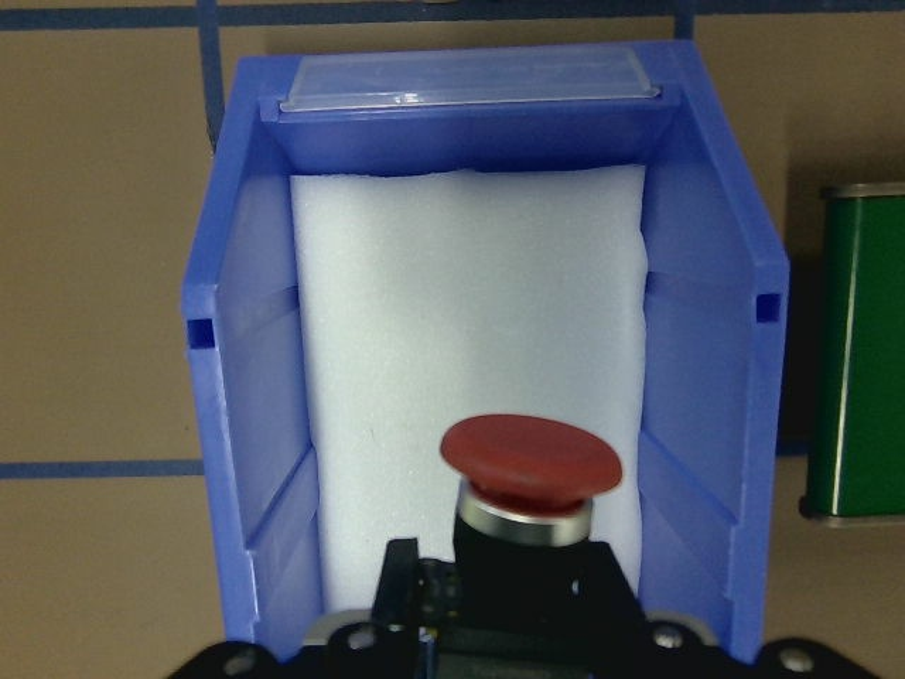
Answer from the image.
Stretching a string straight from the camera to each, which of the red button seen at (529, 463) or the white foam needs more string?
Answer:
the white foam
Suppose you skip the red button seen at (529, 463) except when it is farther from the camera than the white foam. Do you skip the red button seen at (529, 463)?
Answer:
yes
